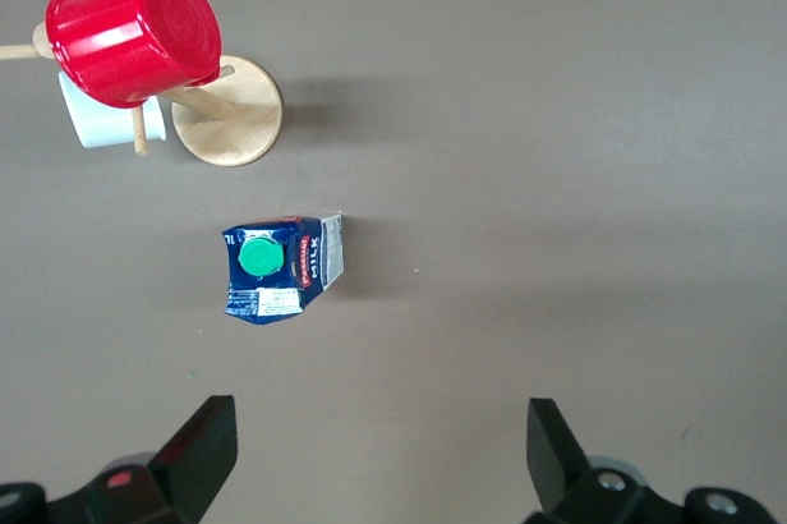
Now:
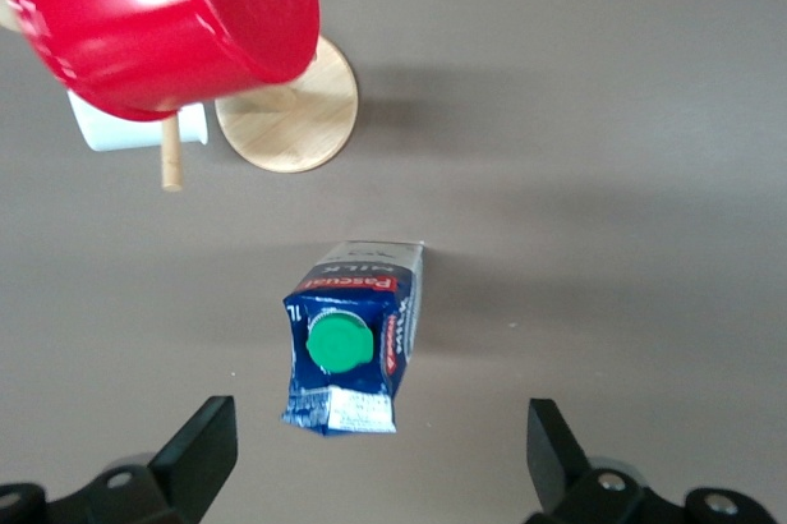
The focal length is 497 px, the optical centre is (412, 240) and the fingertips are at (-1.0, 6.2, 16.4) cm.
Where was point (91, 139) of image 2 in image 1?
[83, 139]
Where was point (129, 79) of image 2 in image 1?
[112, 82]
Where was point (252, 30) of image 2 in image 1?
[180, 50]
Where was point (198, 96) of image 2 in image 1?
[153, 91]
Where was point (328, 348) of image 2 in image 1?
[253, 259]
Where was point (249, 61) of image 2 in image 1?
[180, 67]
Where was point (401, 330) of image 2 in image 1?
[315, 262]
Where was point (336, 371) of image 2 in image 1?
[259, 275]
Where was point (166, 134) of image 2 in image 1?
[135, 119]
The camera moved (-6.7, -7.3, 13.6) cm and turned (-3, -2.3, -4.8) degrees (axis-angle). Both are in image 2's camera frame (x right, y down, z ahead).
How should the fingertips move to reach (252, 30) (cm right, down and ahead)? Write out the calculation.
Same point in image 1: (180, 50)
Lens distortion: small, but the shift is too small to rely on once the turn is undone
Estimated depth ≈ 15.2 cm
Right of the camera = (x - centre x) * depth / focal length = (252 - 412) * 15.2 / 497 = -4.9 cm
Down from the camera = (y - centre y) * depth / focal length = (30 - 240) * 15.2 / 497 = -6.4 cm
From the fingertips = (right, down, depth) - fingertips = (-4.9, -6.4, 15.2) - (-1.0, 6.2, 16.4) = (-3.9, -12.6, -1.2) cm
Between the fingers? no
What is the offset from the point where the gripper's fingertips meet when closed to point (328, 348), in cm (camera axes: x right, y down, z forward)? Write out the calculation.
Same point in image 1: (253, 259)
Lens distortion: small
Corrected for the turn = (253, 259) rotated by (3, 2.3, 4.8) degrees = (275, 221)
Shift in y = 221 - 348 = -127 px
Pixels from centre = 221 - 240 = -19 px
Depth = (focal length * move down - pixels from centre * move ahead) / shift = (497 * (-7.3) - (-19) * 13.6) / (-127) = (-3628.1 - (-258.4)) / (-127) = -3369.7 / (-127) = 26.5 cm
Right of the camera = (x - centre x) * depth / focal length = (328 - 412) * 26.5 / 497 = -4.5 cm
Down from the camera = (y - centre y) * depth / focal length = (348 - 240) * 26.5 / 497 = 5.8 cm
From the fingertips = (right, down, depth) - fingertips = (-4.5, 5.8, 26.5) - (-1.0, 6.2, 16.4) = (-3.5, -0.4, 10.1) cm
Between the fingers? no
